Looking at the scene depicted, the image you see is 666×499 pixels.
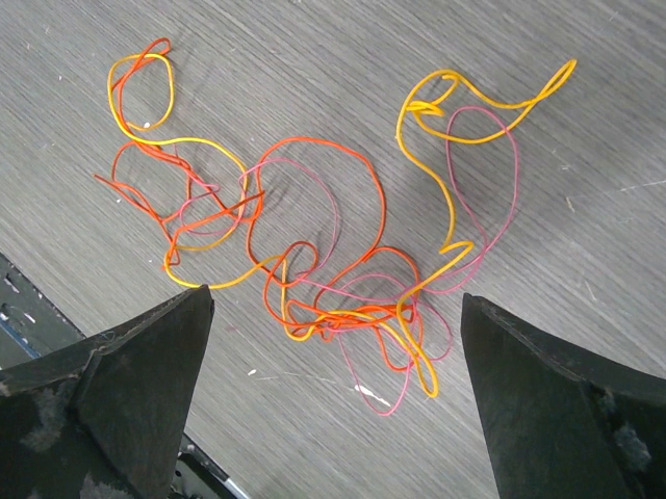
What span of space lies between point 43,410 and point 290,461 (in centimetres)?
29.8

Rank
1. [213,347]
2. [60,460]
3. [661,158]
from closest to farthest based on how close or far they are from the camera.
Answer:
[60,460]
[661,158]
[213,347]

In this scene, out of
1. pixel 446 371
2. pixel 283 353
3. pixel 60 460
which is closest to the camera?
pixel 60 460

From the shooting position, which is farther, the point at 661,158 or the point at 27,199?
the point at 27,199

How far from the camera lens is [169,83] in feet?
0.961

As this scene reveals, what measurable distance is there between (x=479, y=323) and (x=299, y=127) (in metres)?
0.178

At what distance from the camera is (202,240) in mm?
314

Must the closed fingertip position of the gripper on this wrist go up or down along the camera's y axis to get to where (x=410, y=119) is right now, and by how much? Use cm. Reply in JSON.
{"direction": "up", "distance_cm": 8.8}

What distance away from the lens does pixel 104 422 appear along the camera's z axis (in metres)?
0.086

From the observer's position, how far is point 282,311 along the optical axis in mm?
300

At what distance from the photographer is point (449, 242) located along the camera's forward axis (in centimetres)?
25.2

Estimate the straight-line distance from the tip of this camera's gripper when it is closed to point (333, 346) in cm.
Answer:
15.4

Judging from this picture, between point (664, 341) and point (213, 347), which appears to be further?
point (213, 347)

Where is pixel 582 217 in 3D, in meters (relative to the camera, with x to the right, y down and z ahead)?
(0.126, -0.016, 0.224)

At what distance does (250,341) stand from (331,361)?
0.202 feet

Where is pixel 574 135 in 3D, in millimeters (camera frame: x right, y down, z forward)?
(119, -56, 217)

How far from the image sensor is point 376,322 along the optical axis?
245 millimetres

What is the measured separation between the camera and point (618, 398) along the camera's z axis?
0.065m

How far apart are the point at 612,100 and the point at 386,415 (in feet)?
0.727

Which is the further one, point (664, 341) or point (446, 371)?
point (446, 371)

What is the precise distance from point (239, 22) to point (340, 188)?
0.114 m

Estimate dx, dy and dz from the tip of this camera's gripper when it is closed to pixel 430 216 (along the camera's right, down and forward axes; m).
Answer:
(0.055, -0.036, 0.103)

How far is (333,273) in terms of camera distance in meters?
0.283

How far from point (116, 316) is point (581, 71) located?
1.174 ft

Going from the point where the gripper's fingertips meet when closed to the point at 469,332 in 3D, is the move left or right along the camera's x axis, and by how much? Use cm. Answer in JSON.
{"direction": "right", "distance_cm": 4.3}

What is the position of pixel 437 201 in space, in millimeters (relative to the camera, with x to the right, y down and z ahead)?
(58, -27, 249)

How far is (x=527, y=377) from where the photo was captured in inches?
3.83
